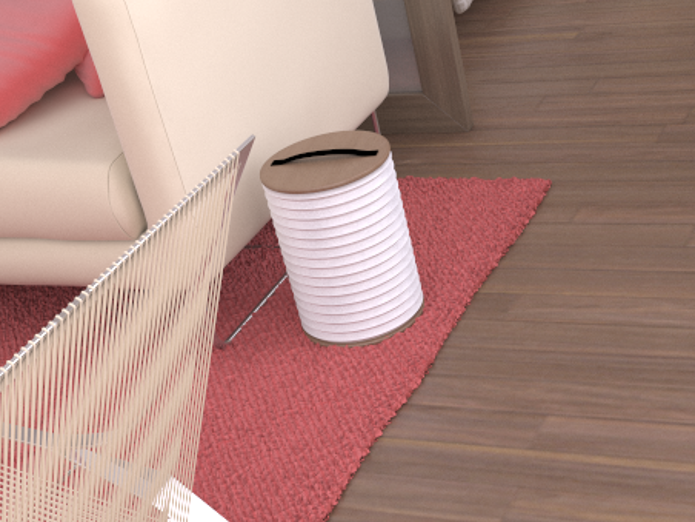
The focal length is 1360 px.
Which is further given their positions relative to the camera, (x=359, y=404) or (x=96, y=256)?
(x=96, y=256)

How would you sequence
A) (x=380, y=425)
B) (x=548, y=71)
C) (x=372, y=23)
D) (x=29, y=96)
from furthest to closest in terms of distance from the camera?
1. (x=548, y=71)
2. (x=372, y=23)
3. (x=29, y=96)
4. (x=380, y=425)

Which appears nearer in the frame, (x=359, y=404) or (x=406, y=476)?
(x=406, y=476)

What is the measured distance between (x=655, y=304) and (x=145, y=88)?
0.96m

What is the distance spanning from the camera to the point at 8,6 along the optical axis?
2.81 m

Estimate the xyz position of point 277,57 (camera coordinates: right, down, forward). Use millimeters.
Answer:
(-134, -387, 2676)

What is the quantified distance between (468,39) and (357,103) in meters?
1.00

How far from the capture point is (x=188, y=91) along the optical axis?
2.41 meters

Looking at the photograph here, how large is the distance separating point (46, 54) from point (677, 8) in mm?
1822

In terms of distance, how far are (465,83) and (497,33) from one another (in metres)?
0.65

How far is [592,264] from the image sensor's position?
8.53 ft

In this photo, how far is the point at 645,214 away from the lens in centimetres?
273

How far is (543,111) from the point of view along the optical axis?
3302 millimetres

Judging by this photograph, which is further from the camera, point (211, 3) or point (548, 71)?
point (548, 71)

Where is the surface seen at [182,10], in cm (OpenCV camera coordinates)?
(-28, -43, 239)

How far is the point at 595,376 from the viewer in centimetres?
226

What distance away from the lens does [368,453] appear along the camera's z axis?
222cm

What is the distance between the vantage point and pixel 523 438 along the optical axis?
7.08ft

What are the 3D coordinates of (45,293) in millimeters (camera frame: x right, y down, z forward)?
(-661, 72, 3009)

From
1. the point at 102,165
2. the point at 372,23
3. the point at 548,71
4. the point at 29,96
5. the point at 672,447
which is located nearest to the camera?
the point at 672,447

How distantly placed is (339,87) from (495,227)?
0.44m

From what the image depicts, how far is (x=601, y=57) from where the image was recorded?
3523 mm

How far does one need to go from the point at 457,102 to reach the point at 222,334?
948 mm
